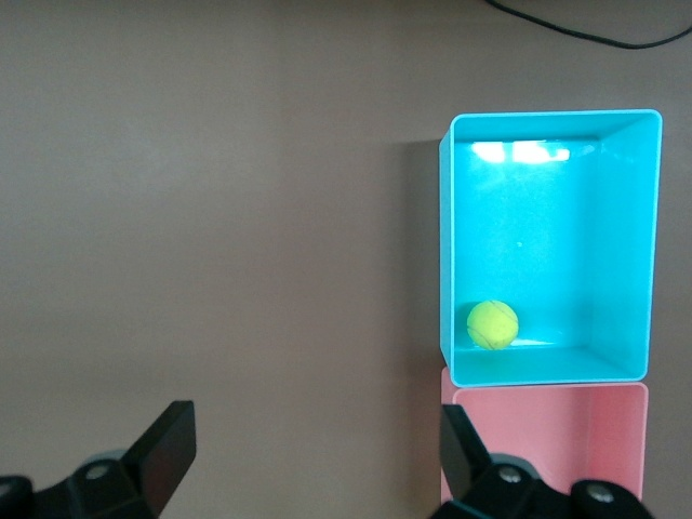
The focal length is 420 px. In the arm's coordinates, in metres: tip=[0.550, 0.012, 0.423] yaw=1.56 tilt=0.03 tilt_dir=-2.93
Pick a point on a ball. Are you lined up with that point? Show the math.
Ball: at (492, 325)
Where the gripper would land: (340, 277)
Error right in the image ≈ 0.197 m
Error up in the image ≈ -0.058 m
Image right, in the arm's axes = (cos(yaw), sin(yaw)) = (cos(1.56), sin(1.56)) = (0.011, 1.000)
Image up, in the arm's axes = (-sin(yaw), cos(yaw)) = (-1.000, 0.011)
Move = error right × image right + error up × image up = 0.197 × (0.011, 1.000) + (-0.058) × (-1.000, 0.011) = (0.060, 0.196) m
Goal = tip + move = (0.550, 0.012) + (0.060, 0.196) = (0.610, 0.208) m
Distance to move = √(0.060² + 0.196²) = 0.205 m
Lined up (within 0.02 m)? 0.205 ≥ 0.02, so no
